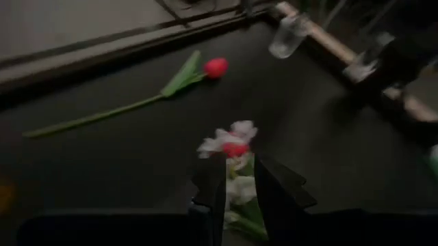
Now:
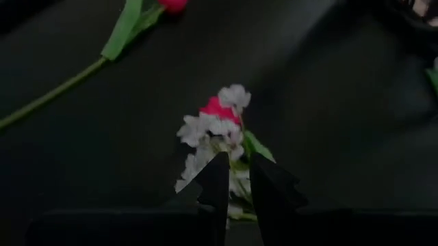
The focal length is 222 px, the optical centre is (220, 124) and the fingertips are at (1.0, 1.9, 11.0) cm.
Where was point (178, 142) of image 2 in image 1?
[196, 156]
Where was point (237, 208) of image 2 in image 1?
[235, 213]
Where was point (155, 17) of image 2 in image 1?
[200, 78]
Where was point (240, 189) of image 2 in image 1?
[239, 195]
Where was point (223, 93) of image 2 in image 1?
[236, 125]
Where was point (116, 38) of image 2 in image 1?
[171, 85]
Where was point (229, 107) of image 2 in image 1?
[239, 133]
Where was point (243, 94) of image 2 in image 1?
[252, 128]
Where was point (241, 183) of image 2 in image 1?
[240, 187]
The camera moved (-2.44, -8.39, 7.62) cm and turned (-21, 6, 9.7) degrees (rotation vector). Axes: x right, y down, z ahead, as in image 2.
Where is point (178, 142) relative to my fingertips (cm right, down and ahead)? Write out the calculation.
Match in image 1: (196, 156)
Lens distortion: small
With the camera's turn undone = (196, 156) rotated by (21, -6, -9.7) degrees = (170, 80)
Shift in y = 80 - 142 = -62 px
Pixels from centre = 80 - 124 = -44 px
Depth = (focal length * move down - pixels from centre * move ahead) / shift = (222 * (-8.39) - (-44) * 7.62) / (-62) = (-1862.58 - (-335.28)) / (-62) = -1527.3 / (-62) = 24.6 cm
Right of the camera = (x - centre x) * depth / focal length = (178 - 220) * 24.6 / 222 = -4.7 cm
Down from the camera = (y - centre y) * depth / focal length = (142 - 124) * 24.6 / 222 = 2.0 cm
Offset = (right, down, depth) - fingertips = (-4.7, 2.0, 24.6) - (1.0, 1.9, 11.0) = (-5.7, 0.1, 13.6) cm
Is that point where the fingertips would close? no
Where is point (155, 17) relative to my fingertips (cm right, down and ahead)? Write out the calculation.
Match in image 1: (200, 78)
Lens distortion: small
With the camera's turn undone = (200, 78) rotated by (21, -6, -9.7) degrees = (154, -13)
Shift in y = -13 - 17 = -30 px
Pixels from centre = -13 - 124 = -137 px
Depth = (focal length * move down - pixels from centre * move ahead) / shift = (222 * (-8.39) - (-137) * 7.62) / (-30) = (-1862.58 - (-1043.94)) / (-30) = -818.64 / (-30) = 27.3 cm
Right of the camera ~ -8.1 cm
Down from the camera ~ -13.4 cm
Offset = (right, down, depth) - fingertips = (-8.1, -13.4, 27.3) - (1.0, 1.9, 11.0) = (-9.1, -15.3, 16.3) cm
Is that point where the fingertips would close? no
